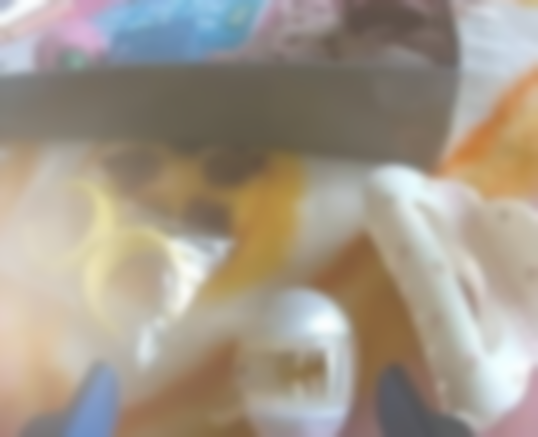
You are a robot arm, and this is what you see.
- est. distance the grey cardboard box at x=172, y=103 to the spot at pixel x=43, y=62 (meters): 0.087
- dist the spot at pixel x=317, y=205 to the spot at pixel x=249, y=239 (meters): 0.027
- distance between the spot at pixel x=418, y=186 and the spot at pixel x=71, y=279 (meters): 0.114
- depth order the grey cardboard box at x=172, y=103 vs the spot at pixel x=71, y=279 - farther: grey cardboard box at x=172, y=103
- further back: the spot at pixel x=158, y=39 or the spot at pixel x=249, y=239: spot at pixel x=158, y=39
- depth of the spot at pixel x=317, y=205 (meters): 0.168
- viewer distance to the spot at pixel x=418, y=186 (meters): 0.134
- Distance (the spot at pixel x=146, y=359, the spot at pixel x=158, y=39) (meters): 0.141
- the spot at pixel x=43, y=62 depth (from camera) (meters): 0.209
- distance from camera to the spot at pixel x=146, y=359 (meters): 0.140
